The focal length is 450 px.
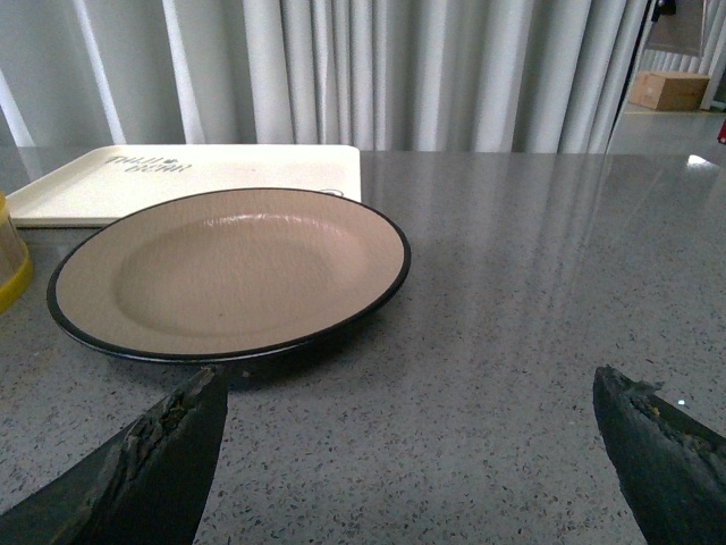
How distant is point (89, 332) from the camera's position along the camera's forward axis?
0.742ft

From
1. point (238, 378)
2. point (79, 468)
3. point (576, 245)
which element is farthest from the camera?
point (576, 245)

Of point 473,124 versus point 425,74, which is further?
point 473,124

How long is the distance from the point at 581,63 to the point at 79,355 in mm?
716

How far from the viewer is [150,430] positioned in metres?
0.07

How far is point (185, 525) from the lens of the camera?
83mm

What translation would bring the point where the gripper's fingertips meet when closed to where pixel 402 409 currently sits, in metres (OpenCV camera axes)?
(0.013, 0.048, 0.143)

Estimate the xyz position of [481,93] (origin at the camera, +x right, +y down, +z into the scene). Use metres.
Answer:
(0.182, -0.283, 0.690)

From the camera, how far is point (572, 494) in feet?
0.66

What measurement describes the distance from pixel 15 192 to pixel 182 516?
0.57 m

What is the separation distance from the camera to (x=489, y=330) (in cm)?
30.8

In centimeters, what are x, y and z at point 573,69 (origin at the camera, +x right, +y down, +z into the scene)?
(30.5, -30.2, 64.9)

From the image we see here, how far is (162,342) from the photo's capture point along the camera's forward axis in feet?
0.74

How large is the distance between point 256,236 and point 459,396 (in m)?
0.21

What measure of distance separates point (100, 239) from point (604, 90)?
27.19 inches

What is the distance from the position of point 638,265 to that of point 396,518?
0.33 m

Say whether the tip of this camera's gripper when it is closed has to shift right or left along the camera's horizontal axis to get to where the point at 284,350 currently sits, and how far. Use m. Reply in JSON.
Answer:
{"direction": "left", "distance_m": 0.045}

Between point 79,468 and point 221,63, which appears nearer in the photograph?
point 79,468

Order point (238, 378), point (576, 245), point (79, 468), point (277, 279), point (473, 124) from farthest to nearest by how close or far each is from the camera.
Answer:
point (473, 124) > point (576, 245) > point (277, 279) > point (238, 378) > point (79, 468)

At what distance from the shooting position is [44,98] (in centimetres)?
69.9

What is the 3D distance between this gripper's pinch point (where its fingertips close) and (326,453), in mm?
136

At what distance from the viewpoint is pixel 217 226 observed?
1.200ft

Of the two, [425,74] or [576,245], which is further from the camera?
[425,74]

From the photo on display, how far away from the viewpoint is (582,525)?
0.19 metres

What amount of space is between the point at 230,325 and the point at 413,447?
12.9 centimetres

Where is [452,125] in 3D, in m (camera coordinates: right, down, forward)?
(0.141, -0.243, 0.716)

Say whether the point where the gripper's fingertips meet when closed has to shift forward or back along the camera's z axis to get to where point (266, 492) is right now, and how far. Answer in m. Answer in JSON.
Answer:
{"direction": "forward", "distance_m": 0.100}
